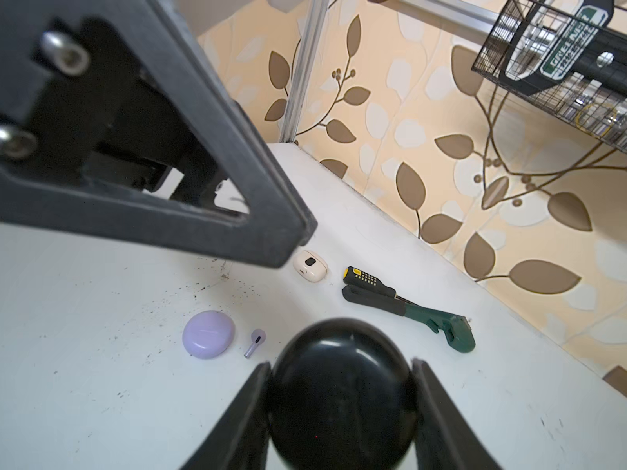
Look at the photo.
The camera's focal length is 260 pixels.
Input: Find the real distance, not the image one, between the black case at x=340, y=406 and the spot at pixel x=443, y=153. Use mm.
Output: I get 613 mm.
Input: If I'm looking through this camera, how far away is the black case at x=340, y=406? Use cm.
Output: About 8.1 cm from the camera.
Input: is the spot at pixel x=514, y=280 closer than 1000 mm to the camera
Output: Yes
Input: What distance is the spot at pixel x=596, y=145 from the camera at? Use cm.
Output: Roughly 40.2 cm from the viewpoint.
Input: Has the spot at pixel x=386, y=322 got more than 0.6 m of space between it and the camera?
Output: No
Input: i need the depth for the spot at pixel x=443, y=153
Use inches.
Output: The spot at pixel x=443, y=153 sits about 22.5 in away.
